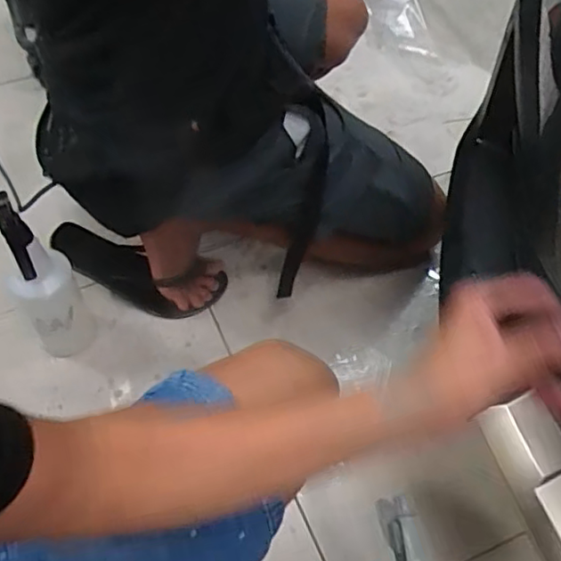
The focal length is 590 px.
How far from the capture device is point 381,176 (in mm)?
803

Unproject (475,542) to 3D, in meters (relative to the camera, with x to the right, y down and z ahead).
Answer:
(0.252, 0.339, 0.762)

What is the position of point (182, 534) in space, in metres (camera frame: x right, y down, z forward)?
(-0.075, 0.196, 0.448)

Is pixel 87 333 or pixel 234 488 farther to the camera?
pixel 87 333

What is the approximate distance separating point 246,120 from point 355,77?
747mm

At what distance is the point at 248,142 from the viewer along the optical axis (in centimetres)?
74.0

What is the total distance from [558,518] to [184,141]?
0.555 meters

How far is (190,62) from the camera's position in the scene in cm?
68.1

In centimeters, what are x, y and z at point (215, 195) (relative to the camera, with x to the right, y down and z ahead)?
(-8.4, -10.9, 76.1)

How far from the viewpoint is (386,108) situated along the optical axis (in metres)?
1.306

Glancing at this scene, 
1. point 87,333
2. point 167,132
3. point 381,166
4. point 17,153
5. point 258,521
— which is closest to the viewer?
point 258,521

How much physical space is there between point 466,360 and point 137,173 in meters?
0.475

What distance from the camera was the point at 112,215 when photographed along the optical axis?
2.572 ft

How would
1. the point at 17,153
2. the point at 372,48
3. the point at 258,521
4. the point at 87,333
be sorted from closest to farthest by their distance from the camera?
the point at 258,521 → the point at 87,333 → the point at 17,153 → the point at 372,48

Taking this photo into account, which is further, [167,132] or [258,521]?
[167,132]

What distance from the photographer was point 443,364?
0.385 metres

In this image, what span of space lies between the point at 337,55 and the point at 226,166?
42.9 cm

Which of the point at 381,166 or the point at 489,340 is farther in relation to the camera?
the point at 381,166

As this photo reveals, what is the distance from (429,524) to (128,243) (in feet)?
2.142

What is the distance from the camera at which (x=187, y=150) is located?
72.8 centimetres

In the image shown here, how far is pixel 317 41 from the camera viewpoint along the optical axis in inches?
40.18

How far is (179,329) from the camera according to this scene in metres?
0.948

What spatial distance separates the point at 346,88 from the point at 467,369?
3.601ft
